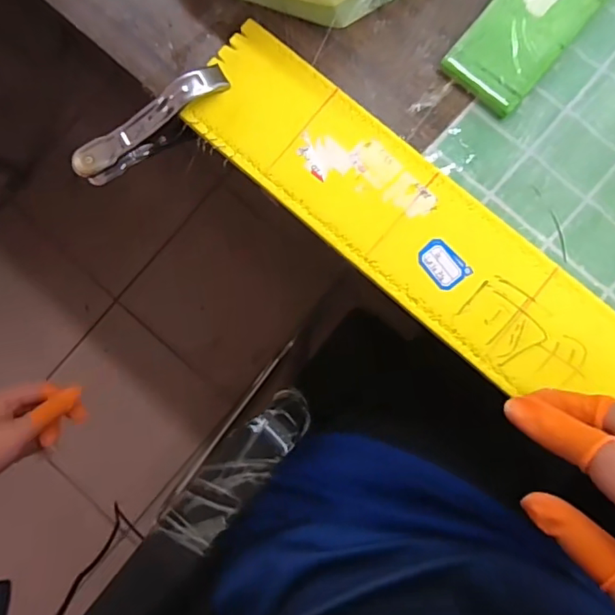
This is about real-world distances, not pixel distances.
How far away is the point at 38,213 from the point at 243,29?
80.8 centimetres

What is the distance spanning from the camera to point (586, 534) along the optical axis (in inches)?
10.67

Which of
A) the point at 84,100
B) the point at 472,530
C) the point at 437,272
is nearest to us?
the point at 437,272

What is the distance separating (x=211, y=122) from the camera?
0.338m

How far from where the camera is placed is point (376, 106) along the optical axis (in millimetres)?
353

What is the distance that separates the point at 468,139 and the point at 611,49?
11.4 cm

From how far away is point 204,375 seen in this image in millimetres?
1025

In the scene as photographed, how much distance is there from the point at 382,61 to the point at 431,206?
107 mm

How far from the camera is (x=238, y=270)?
1.003 m

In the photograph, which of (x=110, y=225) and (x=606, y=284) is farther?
(x=110, y=225)

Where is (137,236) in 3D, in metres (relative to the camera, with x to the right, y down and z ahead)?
(-0.330, -0.139, 1.008)

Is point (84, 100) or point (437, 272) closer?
point (437, 272)

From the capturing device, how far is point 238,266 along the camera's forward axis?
3.287ft

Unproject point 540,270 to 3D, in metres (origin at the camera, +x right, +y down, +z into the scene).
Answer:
(0.143, -0.024, 0.340)

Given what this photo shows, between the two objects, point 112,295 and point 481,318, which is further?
point 112,295

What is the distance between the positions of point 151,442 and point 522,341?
2.699 ft

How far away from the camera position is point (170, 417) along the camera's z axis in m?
1.021

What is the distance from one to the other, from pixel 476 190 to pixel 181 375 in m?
0.795

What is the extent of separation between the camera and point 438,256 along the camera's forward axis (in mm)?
337

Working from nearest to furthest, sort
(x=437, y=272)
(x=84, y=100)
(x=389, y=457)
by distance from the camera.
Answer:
(x=437, y=272) < (x=389, y=457) < (x=84, y=100)

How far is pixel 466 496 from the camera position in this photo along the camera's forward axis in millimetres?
408

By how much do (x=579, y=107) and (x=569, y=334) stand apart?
0.494 ft

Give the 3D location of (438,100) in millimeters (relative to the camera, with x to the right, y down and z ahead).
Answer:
(87, -139, 356)
